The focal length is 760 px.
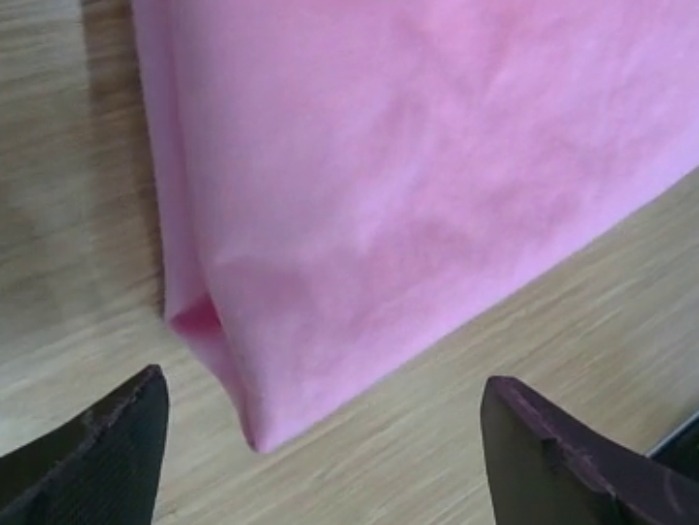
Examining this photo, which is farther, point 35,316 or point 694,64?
point 694,64

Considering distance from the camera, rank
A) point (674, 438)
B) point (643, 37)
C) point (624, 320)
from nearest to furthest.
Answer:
point (643, 37) → point (624, 320) → point (674, 438)

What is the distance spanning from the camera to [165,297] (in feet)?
0.554

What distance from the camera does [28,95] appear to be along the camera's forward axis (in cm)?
12.9

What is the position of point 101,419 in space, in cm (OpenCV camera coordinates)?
(-3.6, 2.3, 11.1)

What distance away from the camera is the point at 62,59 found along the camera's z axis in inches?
5.09

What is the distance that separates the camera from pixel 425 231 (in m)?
0.181

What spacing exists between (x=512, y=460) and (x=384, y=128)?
7.6 cm

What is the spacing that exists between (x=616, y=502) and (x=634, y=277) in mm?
289

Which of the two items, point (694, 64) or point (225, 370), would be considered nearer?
point (225, 370)

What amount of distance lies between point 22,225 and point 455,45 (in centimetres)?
9.9

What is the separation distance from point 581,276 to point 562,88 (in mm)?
135

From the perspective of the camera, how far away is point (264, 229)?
0.150 m

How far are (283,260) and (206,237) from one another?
0.019 meters

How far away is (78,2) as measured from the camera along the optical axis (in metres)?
0.126

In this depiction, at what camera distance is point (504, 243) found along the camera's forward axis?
7.86 inches

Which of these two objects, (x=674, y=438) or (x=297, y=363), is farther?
(x=674, y=438)

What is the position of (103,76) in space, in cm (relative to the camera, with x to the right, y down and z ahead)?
(-4.4, -3.3, 13.6)

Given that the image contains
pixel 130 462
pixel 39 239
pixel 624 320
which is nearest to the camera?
pixel 130 462

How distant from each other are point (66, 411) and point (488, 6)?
13.1 cm

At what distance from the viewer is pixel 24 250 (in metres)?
0.142

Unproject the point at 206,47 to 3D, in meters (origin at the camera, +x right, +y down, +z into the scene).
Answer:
(-0.024, -0.035, 0.126)

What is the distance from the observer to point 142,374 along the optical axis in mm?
136
